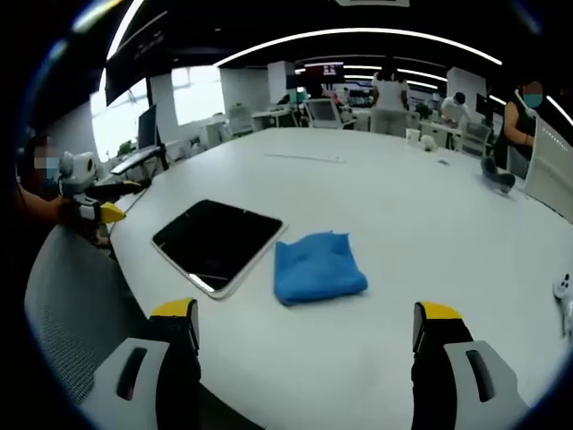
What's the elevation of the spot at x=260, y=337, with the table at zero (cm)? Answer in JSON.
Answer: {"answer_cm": 0.0}
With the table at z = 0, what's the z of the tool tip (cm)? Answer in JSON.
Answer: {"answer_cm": 6.3}
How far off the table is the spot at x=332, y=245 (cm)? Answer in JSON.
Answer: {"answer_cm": 2.1}
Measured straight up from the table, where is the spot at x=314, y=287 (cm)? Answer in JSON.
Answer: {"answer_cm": 2.1}
